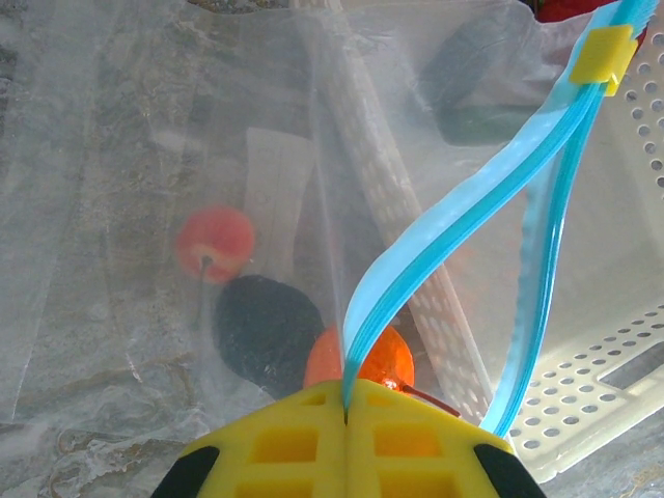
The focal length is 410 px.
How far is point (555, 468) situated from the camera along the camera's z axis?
21.5 cm

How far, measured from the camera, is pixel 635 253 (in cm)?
33.9

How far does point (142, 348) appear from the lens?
0.802 feet

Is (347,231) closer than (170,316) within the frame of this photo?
No

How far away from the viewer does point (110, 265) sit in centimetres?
24.3

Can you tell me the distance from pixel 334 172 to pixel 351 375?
21.5 cm

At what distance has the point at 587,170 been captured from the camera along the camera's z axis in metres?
0.332

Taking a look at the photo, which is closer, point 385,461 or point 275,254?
point 385,461

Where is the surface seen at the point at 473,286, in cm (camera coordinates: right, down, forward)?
(10.1, 2.7, 30.0)

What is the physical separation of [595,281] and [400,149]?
193 mm

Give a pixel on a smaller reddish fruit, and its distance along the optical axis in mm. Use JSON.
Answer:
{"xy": [215, 239], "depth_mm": 259}

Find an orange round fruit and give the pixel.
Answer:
(376, 358)

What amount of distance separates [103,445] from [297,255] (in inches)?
6.31

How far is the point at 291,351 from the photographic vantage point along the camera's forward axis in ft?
0.873

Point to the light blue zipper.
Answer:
(457,208)

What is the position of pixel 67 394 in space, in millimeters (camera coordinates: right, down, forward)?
(-156, 84, 233)

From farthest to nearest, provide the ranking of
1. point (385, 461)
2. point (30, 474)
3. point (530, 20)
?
point (530, 20) → point (30, 474) → point (385, 461)

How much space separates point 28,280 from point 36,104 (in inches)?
4.11

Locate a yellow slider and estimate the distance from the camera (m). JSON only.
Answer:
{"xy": [605, 54], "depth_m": 0.089}

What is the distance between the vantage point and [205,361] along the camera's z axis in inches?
9.95

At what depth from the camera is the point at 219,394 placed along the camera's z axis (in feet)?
0.831
